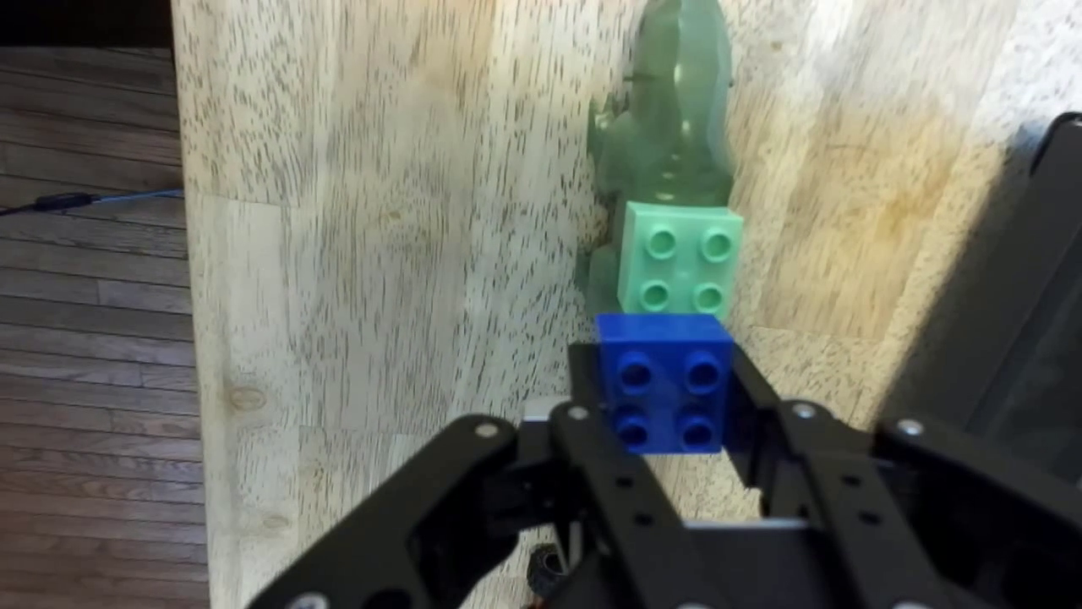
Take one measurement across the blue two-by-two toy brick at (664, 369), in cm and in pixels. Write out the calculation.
True size ≈ 3.7 cm
Edge pixels: (664, 314), (666, 453)
Size in the image = √((666 − 664)² + (453 − 314)²) = 139 px
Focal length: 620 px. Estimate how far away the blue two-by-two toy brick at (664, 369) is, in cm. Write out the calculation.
Depth = focal length × true size ÷ size in the image = 620 × 3.7 ÷ 139 = 16.5 cm
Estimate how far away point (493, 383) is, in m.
0.275
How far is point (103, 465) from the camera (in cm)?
133.8
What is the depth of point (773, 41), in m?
0.229
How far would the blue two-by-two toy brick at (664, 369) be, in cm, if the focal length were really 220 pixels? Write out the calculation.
Depth = focal length × true size ÷ size in the image = 220 × 3.7 ÷ 139 = 5.9 cm
